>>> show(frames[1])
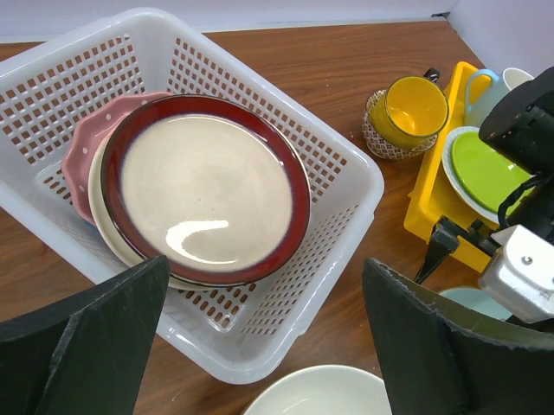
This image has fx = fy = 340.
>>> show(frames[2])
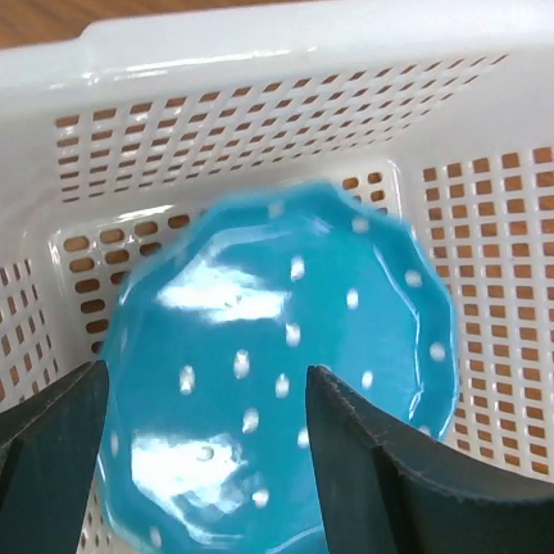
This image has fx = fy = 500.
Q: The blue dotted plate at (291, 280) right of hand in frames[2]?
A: yes
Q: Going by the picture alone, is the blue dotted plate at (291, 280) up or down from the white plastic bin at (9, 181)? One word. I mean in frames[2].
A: down
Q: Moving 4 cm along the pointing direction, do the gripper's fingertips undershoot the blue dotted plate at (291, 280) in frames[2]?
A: yes
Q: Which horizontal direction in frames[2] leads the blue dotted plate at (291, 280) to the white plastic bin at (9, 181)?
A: left
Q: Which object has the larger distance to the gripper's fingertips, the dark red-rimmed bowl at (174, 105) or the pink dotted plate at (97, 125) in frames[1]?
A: the pink dotted plate
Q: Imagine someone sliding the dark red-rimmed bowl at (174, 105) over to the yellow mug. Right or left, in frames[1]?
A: right
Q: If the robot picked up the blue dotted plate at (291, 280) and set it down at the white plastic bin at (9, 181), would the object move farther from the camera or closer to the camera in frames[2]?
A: closer
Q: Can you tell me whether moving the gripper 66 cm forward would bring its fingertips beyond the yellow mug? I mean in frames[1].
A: yes
